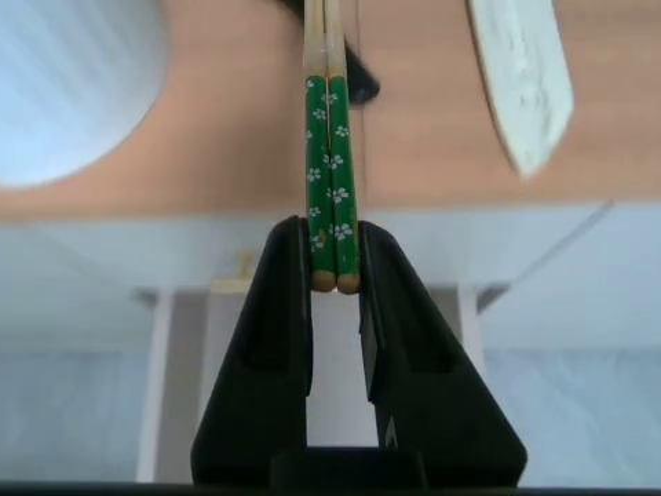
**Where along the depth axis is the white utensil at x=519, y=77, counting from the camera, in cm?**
29.1

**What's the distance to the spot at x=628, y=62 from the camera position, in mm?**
315

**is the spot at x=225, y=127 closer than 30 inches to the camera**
Yes.

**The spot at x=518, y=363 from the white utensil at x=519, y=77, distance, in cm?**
82.7

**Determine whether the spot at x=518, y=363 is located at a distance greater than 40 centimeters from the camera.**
Yes.

